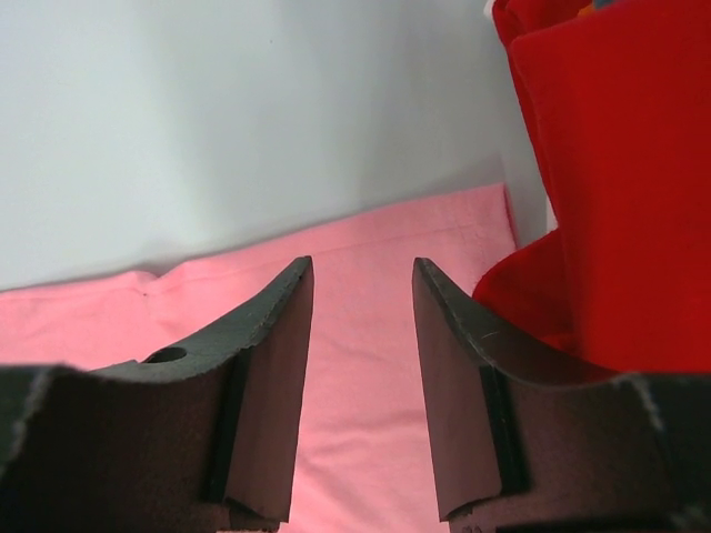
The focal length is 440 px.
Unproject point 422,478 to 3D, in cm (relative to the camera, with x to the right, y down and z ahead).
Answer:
(3.3, 11.4, 23.8)

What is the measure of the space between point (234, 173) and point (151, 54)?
67mm

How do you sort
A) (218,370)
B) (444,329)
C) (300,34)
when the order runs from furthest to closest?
(300,34) > (444,329) > (218,370)

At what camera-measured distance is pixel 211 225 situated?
0.214 meters

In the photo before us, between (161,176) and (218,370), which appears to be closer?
(218,370)

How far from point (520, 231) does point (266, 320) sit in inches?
5.10

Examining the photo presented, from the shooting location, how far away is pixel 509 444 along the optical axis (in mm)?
60

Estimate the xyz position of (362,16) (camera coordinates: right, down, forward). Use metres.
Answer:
(0.000, -0.106, 0.171)

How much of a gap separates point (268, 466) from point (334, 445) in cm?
16.8

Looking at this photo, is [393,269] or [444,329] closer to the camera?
[444,329]

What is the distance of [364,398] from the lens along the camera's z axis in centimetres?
23.8

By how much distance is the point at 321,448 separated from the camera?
0.249 m

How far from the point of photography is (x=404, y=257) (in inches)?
7.79

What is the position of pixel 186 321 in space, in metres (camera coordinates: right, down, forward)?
(-0.097, 0.025, 0.232)

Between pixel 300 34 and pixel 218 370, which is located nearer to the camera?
pixel 218 370

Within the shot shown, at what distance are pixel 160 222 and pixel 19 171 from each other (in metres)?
0.089

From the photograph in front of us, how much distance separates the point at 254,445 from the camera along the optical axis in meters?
0.079

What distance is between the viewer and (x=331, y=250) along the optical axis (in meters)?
0.204

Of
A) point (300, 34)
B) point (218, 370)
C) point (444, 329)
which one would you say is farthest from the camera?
point (300, 34)

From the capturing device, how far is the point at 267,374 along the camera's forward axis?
84mm

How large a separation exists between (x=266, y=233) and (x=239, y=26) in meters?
0.093

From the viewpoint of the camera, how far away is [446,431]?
97 mm
